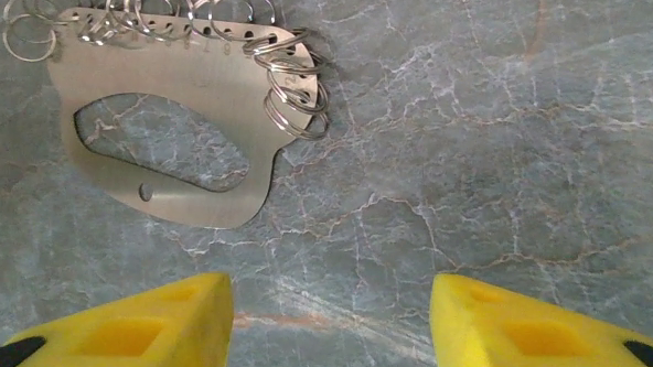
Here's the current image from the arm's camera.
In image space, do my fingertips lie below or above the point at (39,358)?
above

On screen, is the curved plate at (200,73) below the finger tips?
no

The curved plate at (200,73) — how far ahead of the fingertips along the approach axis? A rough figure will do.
92 mm

